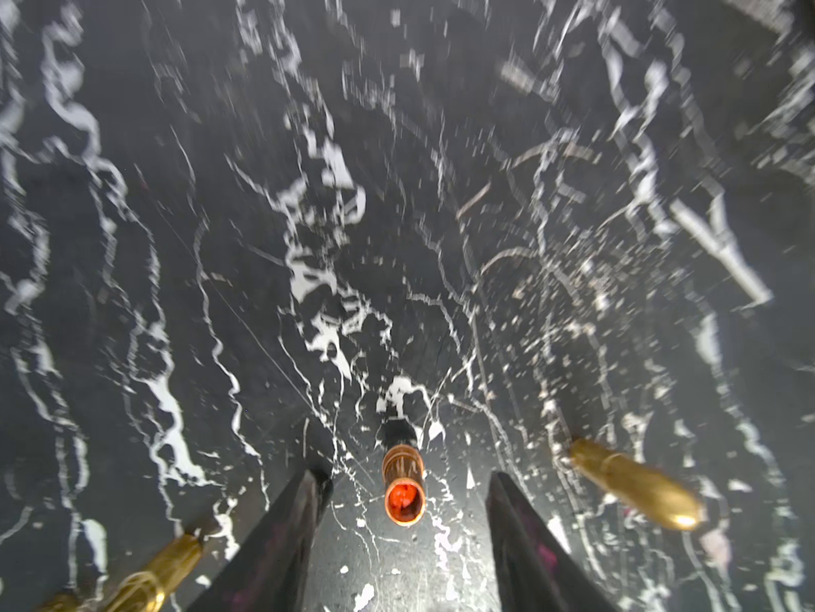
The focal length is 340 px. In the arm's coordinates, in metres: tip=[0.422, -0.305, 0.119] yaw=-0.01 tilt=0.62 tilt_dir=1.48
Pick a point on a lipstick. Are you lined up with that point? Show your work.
Lipstick: pixel (403, 489)
Where the gripper would land if lowered straight down: (396, 421)
Error right in the picture ≈ 0.001 m
Error up in the picture ≈ -0.014 m
Picture right, in the arm's axes = (cos(yaw), sin(yaw)) = (cos(-0.01), sin(-0.01)) = (1.000, -0.010)
Picture up, in the arm's axes = (-sin(yaw), cos(yaw)) = (0.010, 1.000)
Move = error right * picture right + error up * picture up = 0.001 * (1.000, -0.010) + (-0.014) * (0.010, 1.000) = (0.001, -0.014) m
New position = tip + move = (0.422, -0.305) + (0.001, -0.014) = (0.423, -0.319) m
Length of the move = sqrt(0.001^2 + (-0.014)^2) = 0.014 m
Lined up (within 0.02 m)? 0.014 < 0.02, so yes
